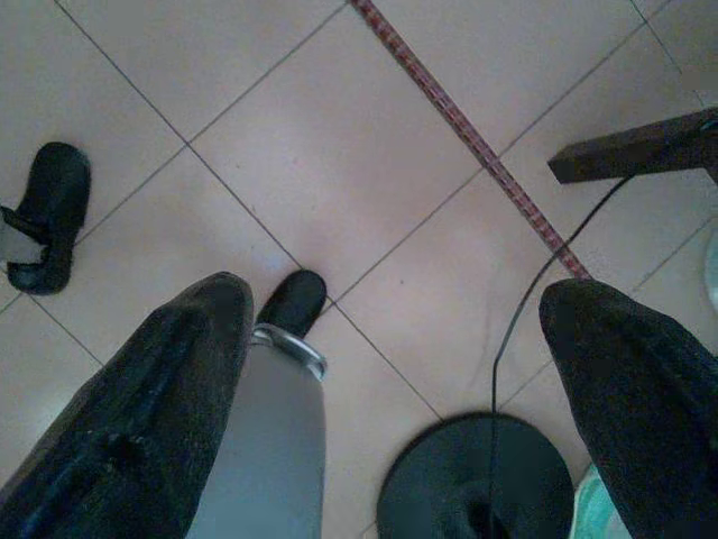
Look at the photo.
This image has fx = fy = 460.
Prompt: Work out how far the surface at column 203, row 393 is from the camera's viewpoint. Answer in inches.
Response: About 2.9 in.

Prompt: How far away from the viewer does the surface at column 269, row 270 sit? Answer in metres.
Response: Roughly 0.637 m from the viewpoint.

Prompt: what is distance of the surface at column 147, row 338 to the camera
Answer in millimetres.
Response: About 69 mm from the camera.

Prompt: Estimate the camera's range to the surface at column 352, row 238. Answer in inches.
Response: 25.3 in or so.

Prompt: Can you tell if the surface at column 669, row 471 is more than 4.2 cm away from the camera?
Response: yes

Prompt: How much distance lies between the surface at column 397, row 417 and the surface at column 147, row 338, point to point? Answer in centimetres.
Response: About 65.2 cm.

